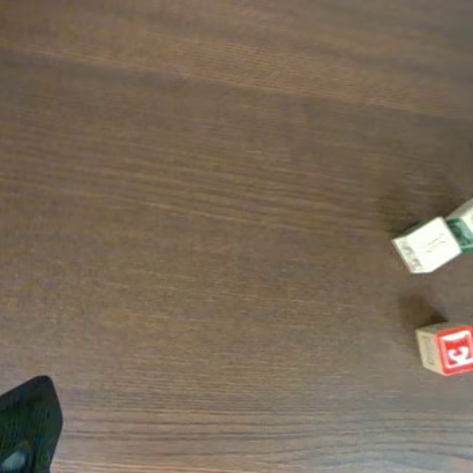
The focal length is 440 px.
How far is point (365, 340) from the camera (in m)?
0.330
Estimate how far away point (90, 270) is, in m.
0.311
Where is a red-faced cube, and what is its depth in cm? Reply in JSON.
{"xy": [448, 341], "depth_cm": 30.6}
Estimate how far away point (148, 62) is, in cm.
33.0
